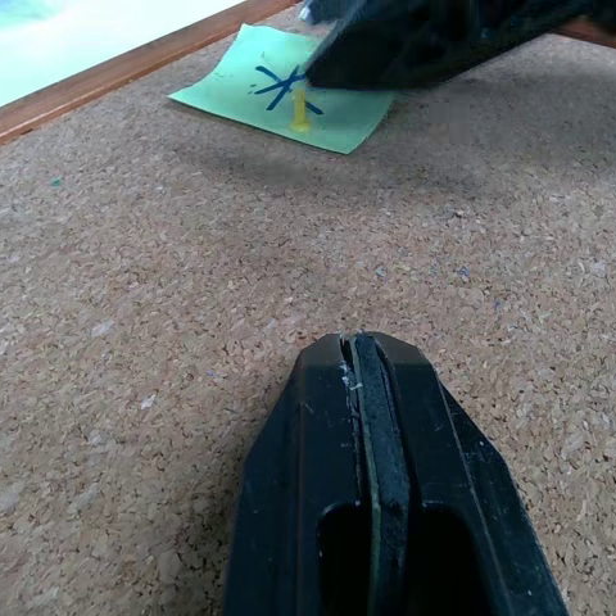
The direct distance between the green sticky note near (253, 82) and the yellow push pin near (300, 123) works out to 3.4 cm.
